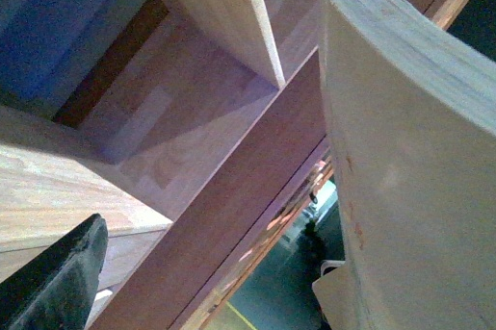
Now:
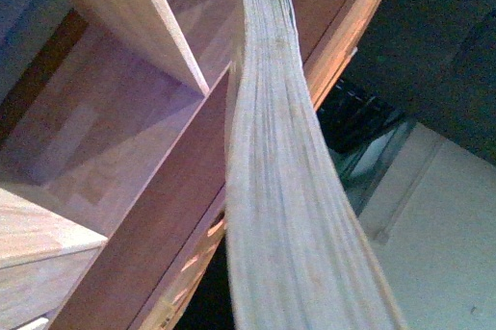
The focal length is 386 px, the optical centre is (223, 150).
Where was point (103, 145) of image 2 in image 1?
[175, 131]
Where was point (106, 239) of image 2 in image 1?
[171, 222]
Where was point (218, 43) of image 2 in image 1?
[297, 35]
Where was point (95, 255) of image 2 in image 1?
[159, 237]
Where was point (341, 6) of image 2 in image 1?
[431, 1]
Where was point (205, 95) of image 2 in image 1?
[280, 88]
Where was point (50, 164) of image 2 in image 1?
[123, 144]
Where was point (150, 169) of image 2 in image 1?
[219, 158]
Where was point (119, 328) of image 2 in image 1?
[175, 310]
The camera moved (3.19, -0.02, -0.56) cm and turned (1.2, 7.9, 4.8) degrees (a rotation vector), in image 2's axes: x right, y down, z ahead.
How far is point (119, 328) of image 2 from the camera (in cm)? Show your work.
Same point in image 1: (175, 310)
Lens distortion: small
Without the rotation = (175, 310) rotated by (-1.2, -7.9, -4.8) degrees = (134, 330)
Shift in x = 134 - 119 = 15 px
Pixels from centre = 134 - 223 = -89 px
Depth = (focal length × move right - pixels from centre × move ahead) / shift = (386 × 3.19 - (-89) × (-0.56)) / 15 = (1231.34 - 49.84) / 15 = 1181.5 / 15 = 78.8 cm
